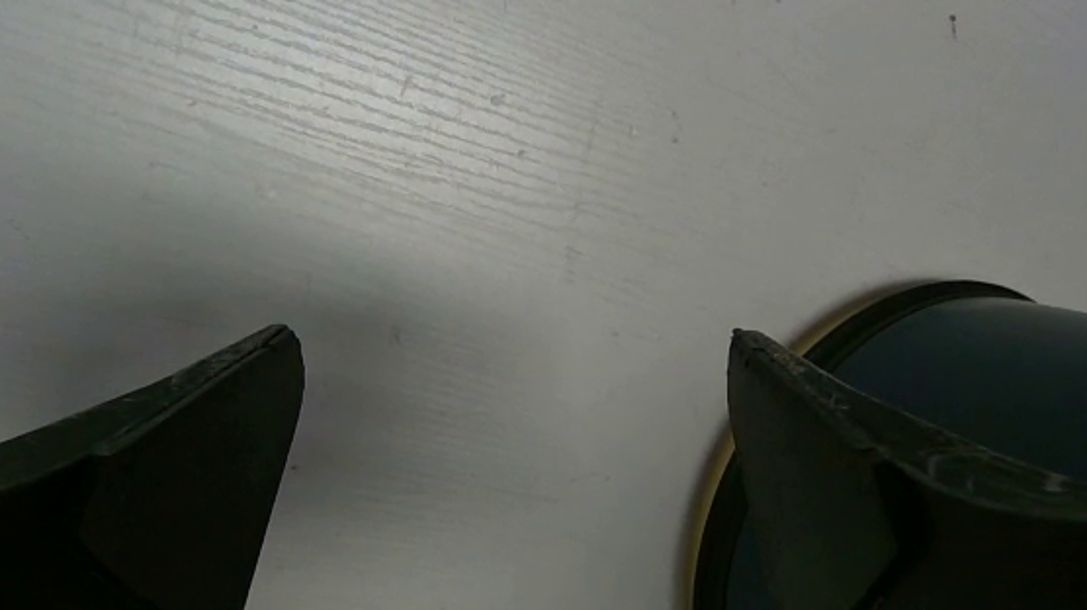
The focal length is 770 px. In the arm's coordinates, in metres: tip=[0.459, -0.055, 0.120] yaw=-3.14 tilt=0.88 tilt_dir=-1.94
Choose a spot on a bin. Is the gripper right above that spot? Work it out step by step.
Bin: at (1023, 409)
Going straight down, the gripper lands at: (394, 287)
Gap right in the image: about 0.168 m
Gap up in the image: about -0.034 m
Image right, in the arm's axes = (cos(yaw), sin(yaw)) = (cos(-3.14), sin(-3.14)) = (-1.000, -0.002)
Image up, in the arm's axes = (-sin(yaw), cos(yaw)) = (0.002, -1.000)
Move = gap right * image right + gap up * image up = 0.168 * (-1.000, -0.002) + (-0.034) * (0.002, -1.000) = (-0.168, 0.034) m
Goal = tip + move = (0.459, -0.055) + (-0.168, 0.034) = (0.291, -0.021) m
Distance to move = sqrt((-0.168)^2 + 0.034^2) = 0.171 m
Lined up (within 0.02 m)? 0.171 >= 0.02, so no
